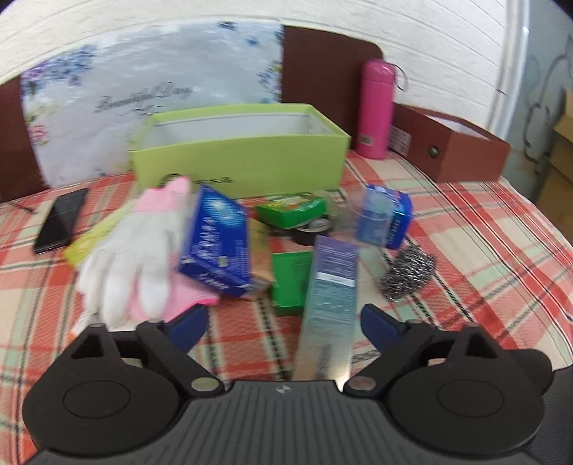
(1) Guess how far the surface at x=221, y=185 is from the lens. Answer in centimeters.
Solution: Roughly 32.9 cm
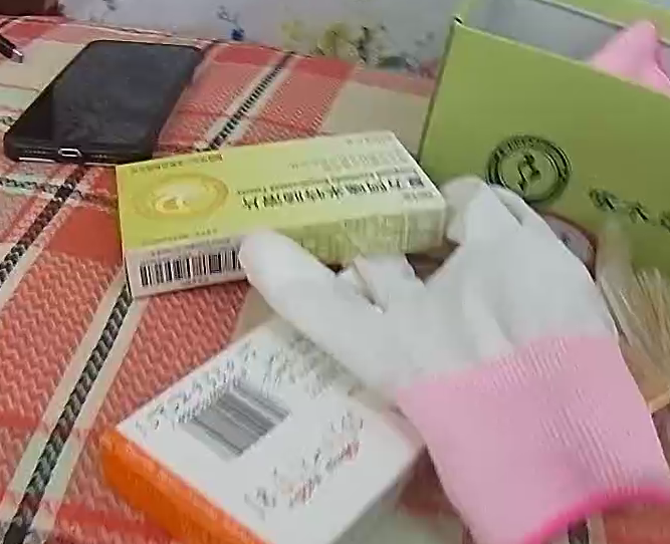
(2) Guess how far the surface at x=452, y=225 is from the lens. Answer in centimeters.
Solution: Roughly 27.1 cm
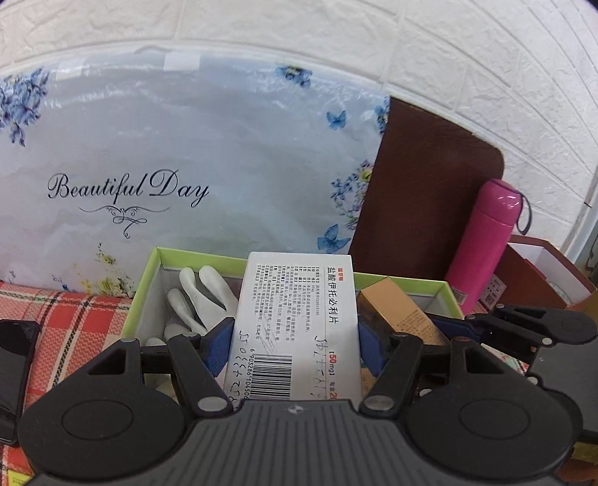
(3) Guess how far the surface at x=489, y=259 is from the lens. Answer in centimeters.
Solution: Roughly 30.5 cm
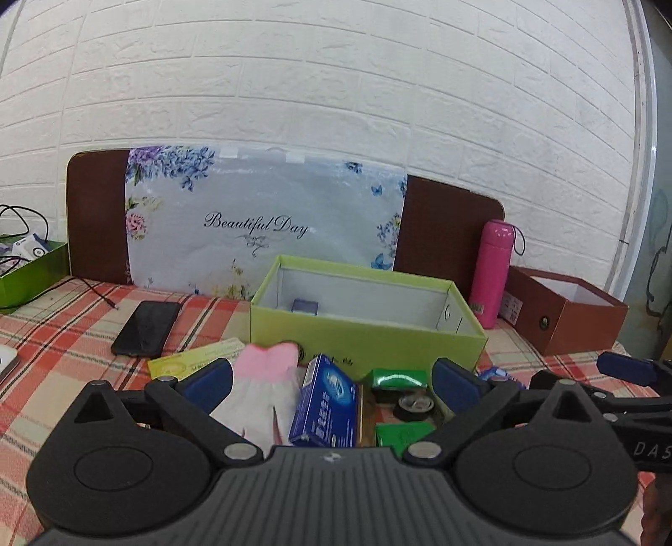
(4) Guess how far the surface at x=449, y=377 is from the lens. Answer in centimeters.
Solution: Roughly 11.5 cm
